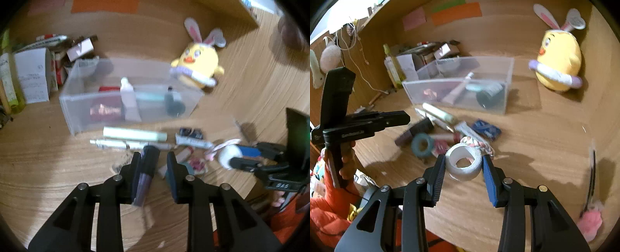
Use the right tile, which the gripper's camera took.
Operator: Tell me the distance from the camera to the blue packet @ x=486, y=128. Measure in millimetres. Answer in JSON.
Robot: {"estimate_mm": 202}
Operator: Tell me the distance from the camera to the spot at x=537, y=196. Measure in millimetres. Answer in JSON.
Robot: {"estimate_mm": 59}
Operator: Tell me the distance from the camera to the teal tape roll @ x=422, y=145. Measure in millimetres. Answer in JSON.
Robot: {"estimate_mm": 194}
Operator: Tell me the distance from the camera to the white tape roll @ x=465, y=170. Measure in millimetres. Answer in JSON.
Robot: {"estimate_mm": 107}
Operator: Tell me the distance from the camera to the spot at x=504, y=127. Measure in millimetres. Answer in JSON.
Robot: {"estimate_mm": 206}
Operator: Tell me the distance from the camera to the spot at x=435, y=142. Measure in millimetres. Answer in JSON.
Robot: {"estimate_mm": 187}
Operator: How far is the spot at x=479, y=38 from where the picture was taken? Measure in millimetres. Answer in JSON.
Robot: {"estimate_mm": 344}
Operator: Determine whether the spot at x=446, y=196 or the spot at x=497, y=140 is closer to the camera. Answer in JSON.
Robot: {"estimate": "spot at x=446, y=196"}
